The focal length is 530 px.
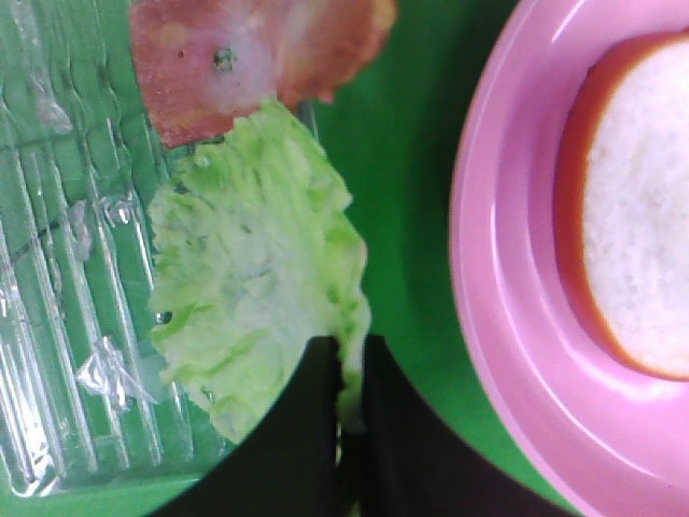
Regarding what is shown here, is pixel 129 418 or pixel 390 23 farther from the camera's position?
pixel 129 418

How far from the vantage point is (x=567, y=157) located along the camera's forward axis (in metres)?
0.146

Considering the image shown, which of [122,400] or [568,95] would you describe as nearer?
[568,95]

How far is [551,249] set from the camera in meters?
0.154

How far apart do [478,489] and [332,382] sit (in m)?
0.036

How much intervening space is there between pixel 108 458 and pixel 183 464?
0.086 ft

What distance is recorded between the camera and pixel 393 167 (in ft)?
0.533

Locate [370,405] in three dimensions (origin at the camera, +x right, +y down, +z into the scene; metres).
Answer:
(0.005, 0.028, 0.088)

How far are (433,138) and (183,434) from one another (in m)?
0.128

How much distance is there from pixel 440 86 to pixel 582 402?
0.339 feet

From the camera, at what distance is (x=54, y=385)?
7.09 inches

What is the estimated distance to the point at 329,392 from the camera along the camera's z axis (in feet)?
0.301

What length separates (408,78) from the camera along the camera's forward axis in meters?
0.157

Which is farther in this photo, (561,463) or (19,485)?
(19,485)

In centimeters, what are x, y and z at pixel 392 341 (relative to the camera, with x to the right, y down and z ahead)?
(1.6, 3.5, 17.3)

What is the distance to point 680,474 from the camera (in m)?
0.164

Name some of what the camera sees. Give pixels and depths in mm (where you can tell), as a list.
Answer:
- lettuce leaf (249, 270): 143 mm
- clear tray (65, 270)

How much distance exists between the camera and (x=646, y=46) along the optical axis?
0.139 metres
